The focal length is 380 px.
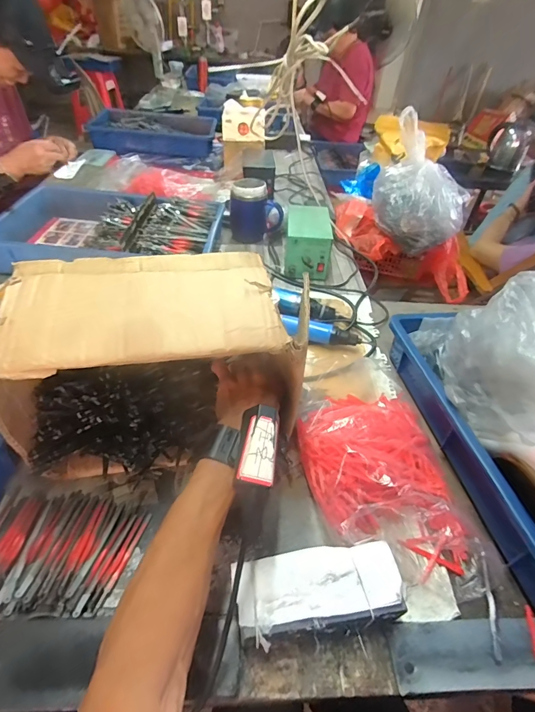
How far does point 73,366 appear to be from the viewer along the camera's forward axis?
1.029ft

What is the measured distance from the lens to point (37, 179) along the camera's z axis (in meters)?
1.060

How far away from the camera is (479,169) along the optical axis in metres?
1.942

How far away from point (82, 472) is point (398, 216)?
0.829 meters

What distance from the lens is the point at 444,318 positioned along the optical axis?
62.0 centimetres

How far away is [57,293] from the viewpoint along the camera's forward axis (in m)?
0.349

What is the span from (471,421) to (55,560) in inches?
18.91

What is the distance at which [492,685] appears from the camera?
335mm

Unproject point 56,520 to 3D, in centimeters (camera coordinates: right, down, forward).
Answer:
(-22.7, 17.7, 40.8)

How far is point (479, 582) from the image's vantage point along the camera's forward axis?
1.304 ft

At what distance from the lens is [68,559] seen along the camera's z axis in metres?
0.376

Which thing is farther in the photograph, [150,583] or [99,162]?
[99,162]

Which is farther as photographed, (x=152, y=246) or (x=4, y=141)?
(x=4, y=141)

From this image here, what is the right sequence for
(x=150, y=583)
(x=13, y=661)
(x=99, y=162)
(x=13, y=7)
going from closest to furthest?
(x=150, y=583)
(x=13, y=661)
(x=13, y=7)
(x=99, y=162)

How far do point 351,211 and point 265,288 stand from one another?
2.214ft

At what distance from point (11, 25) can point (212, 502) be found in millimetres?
1145

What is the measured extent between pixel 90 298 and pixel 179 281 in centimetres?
8.3

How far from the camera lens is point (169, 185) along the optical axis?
3.212 feet

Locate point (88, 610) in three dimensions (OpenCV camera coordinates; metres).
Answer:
(-0.167, 0.238, 0.355)

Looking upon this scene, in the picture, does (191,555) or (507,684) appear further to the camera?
(507,684)

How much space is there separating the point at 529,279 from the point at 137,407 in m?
0.461

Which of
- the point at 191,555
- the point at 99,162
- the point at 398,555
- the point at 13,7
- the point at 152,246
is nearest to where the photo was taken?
the point at 191,555

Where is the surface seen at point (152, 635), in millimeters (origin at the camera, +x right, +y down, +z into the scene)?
(-69, 168, 227)
